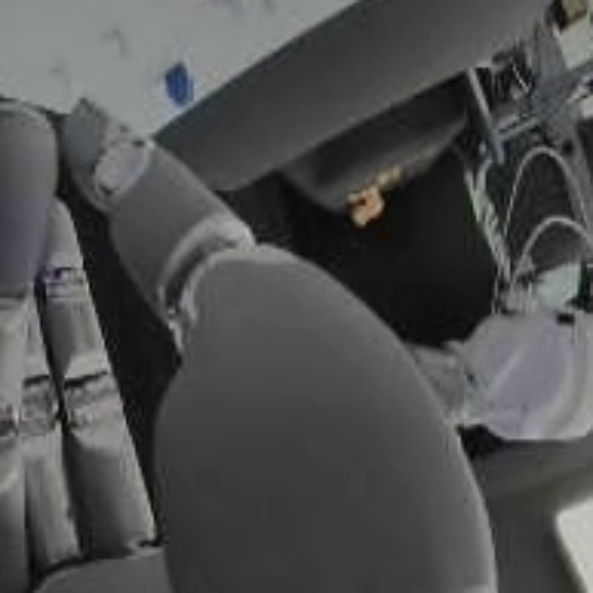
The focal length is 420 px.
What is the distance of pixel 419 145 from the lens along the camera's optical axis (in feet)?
4.523

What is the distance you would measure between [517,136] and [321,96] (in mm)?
1007

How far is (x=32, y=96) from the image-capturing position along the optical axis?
217 mm

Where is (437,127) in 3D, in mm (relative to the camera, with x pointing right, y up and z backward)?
(473, 425, -1313)

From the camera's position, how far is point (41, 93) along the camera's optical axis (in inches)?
8.66

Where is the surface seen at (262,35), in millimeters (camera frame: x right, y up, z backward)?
(-18, 164, -307)

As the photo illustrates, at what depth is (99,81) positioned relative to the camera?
0.813ft

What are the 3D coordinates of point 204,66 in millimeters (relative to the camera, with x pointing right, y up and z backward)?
(-66, 147, -307)

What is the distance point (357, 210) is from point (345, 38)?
1.785m

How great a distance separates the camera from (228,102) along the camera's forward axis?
0.405 metres

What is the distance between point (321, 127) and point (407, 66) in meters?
0.160

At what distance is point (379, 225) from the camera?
279.8cm

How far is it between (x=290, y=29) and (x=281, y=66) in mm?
65

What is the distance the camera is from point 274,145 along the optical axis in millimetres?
624

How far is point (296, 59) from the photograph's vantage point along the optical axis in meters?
0.388

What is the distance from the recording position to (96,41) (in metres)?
0.211
